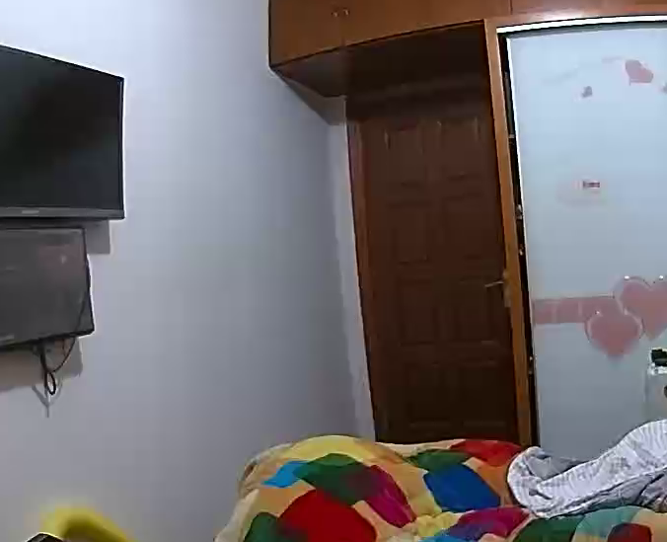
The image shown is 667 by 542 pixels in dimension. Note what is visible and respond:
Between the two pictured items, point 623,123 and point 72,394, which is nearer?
point 72,394

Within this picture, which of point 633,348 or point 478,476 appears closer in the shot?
point 478,476

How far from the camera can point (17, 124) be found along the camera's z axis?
139.6 cm

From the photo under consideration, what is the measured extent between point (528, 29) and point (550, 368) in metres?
1.42

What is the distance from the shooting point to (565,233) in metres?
2.26

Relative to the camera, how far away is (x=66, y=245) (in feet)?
5.05

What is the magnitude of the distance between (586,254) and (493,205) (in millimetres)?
815

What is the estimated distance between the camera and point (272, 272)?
2.71m

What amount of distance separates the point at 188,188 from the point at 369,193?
1.30 meters

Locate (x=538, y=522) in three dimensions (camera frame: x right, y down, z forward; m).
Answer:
(0.366, 0.457, 1.001)

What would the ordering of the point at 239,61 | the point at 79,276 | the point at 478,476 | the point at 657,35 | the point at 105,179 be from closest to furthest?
the point at 478,476 < the point at 79,276 < the point at 105,179 < the point at 657,35 < the point at 239,61

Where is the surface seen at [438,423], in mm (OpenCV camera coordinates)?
(546, 797, 3110)

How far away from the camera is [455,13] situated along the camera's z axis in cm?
241.9

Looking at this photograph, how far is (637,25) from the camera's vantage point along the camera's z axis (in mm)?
2128

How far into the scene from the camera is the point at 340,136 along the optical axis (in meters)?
3.35

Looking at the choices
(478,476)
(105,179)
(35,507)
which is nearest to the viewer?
(478,476)

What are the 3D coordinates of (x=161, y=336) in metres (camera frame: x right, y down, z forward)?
(-0.577, 0.194, 1.974)

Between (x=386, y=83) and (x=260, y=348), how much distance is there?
155.0 cm

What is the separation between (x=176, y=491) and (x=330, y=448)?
2.836 feet

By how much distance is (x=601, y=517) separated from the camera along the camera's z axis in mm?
919

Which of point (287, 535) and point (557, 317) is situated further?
point (557, 317)

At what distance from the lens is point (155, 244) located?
6.558 ft

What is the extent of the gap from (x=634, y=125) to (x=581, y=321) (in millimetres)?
816
